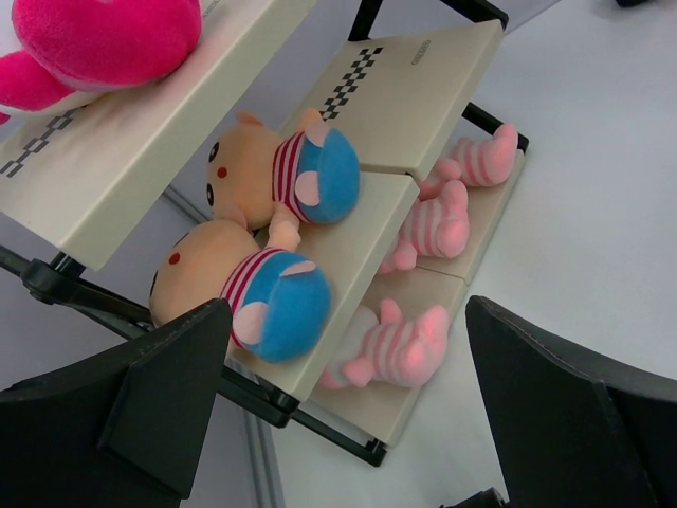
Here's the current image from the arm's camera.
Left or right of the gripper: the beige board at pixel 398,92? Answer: right
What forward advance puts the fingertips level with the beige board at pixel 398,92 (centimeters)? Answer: about 37.9 centimeters
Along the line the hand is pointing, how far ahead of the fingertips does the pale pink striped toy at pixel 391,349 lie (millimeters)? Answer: about 135 millimeters
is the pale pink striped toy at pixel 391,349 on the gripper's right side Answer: yes
